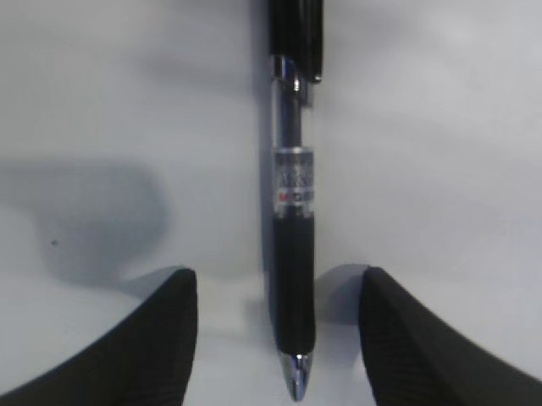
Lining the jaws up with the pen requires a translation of 4 mm right and 74 mm up.
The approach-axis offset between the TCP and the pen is 9 mm.
